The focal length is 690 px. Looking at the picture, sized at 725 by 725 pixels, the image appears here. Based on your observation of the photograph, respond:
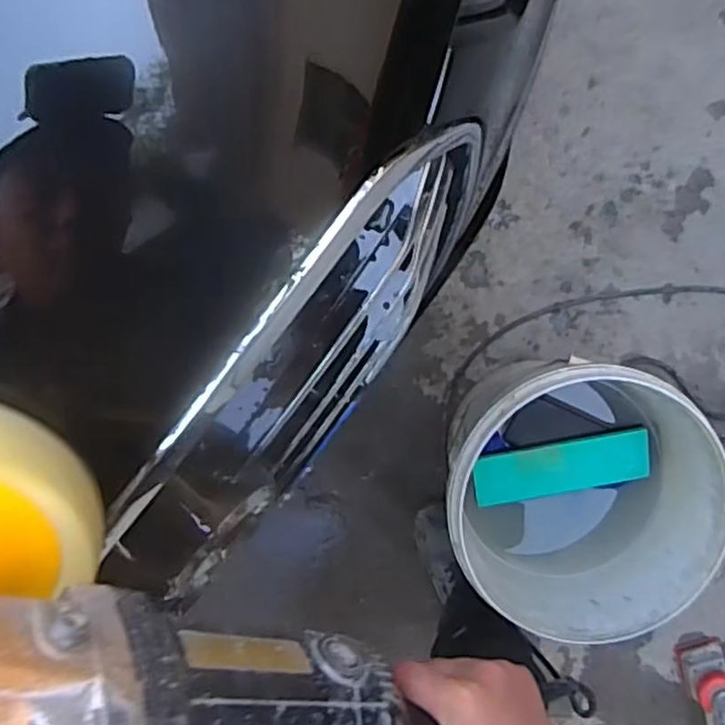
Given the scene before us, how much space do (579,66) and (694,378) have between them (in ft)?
1.733

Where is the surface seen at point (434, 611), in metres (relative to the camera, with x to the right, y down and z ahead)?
(0.124, 0.427, 1.141)

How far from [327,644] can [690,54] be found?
1.076 metres

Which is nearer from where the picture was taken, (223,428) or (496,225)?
(223,428)

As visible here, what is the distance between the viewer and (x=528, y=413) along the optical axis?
927 mm

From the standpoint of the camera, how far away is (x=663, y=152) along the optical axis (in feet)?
3.547

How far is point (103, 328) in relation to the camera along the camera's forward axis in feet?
1.818

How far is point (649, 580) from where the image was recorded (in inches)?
32.29

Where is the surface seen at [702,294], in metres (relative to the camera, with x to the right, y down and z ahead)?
(0.556, -0.109, 1.103)

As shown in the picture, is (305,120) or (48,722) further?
(305,120)

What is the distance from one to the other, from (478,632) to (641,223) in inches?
27.05

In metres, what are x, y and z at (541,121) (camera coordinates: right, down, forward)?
(0.280, -0.367, 1.100)

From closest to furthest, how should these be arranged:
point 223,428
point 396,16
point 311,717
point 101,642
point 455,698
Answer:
point 101,642 → point 311,717 → point 455,698 → point 223,428 → point 396,16

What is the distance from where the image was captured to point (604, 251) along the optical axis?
111.3 centimetres

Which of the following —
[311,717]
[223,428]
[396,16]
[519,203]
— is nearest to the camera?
[311,717]

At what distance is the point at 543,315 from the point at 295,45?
2.208 ft

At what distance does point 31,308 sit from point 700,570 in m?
0.737

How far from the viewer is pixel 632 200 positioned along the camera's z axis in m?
1.101

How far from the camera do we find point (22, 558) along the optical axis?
1.084 ft

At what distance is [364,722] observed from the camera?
12.97 inches

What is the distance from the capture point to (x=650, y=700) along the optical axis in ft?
3.946

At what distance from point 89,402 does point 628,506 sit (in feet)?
2.654
